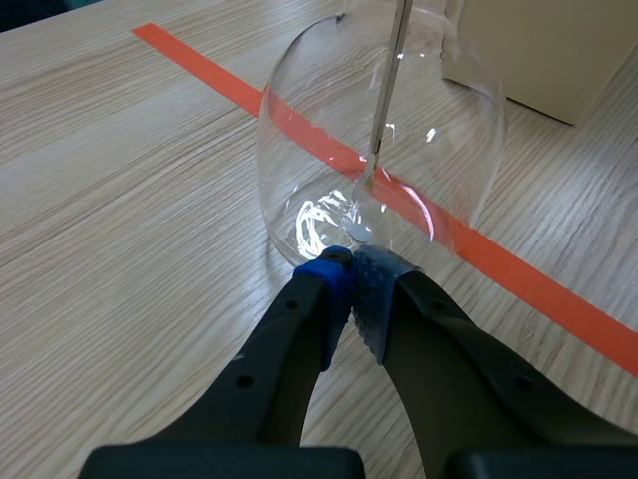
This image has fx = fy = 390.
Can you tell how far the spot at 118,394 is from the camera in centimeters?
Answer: 14.5 centimeters
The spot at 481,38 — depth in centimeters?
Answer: 24.4 centimeters
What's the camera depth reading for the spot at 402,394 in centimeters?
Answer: 12.3 centimeters
